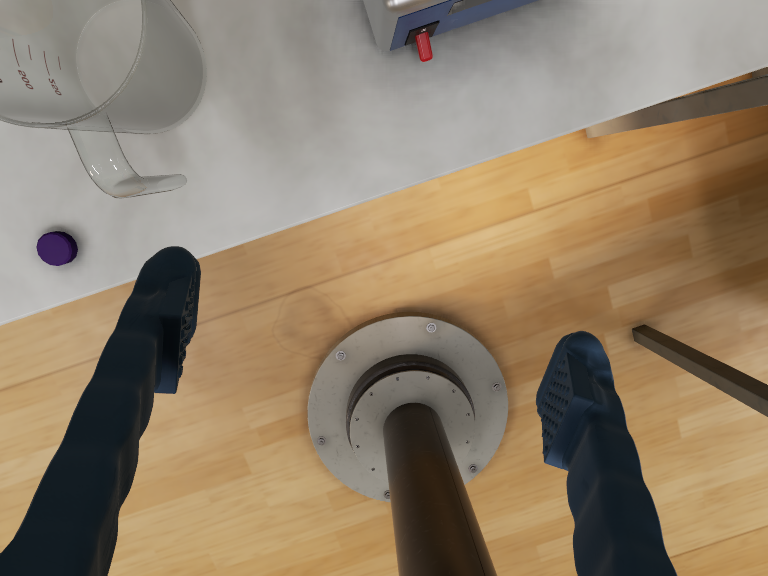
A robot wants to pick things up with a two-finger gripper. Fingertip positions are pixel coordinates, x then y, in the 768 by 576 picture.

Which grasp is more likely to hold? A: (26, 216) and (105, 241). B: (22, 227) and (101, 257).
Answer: B

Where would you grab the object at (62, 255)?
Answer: [[50, 218], [71, 276]]

